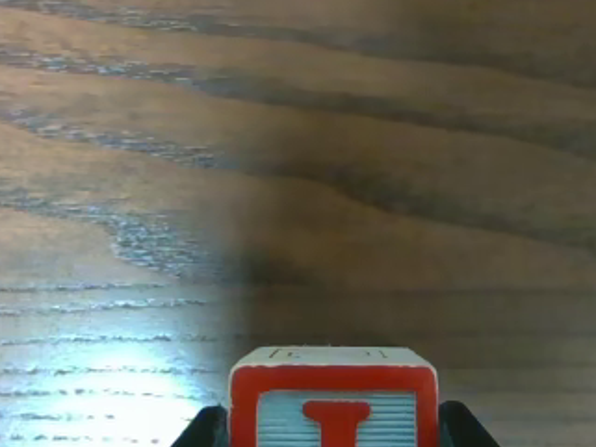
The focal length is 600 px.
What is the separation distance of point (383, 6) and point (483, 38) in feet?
0.064

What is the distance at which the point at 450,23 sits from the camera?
0.365ft

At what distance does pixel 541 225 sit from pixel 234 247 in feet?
0.192

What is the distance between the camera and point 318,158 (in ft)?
0.372

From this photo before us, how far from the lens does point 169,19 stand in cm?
11.3

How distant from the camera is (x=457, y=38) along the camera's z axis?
0.366 feet

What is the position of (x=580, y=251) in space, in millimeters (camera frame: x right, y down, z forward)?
(54, 5, 113)

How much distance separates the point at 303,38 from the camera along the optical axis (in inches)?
4.42

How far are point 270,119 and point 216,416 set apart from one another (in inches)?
2.13

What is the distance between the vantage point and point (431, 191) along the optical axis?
11.3 cm

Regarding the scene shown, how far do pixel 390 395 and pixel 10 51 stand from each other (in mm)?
92

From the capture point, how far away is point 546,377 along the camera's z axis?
115 mm

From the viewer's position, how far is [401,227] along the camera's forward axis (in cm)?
11.4

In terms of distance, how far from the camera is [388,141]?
0.113 metres

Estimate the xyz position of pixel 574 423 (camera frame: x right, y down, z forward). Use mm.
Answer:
(55, 40, 116)

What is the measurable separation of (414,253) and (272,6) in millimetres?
53

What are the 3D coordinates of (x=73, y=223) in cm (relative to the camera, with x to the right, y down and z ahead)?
(-4.2, 0.0, 11.5)
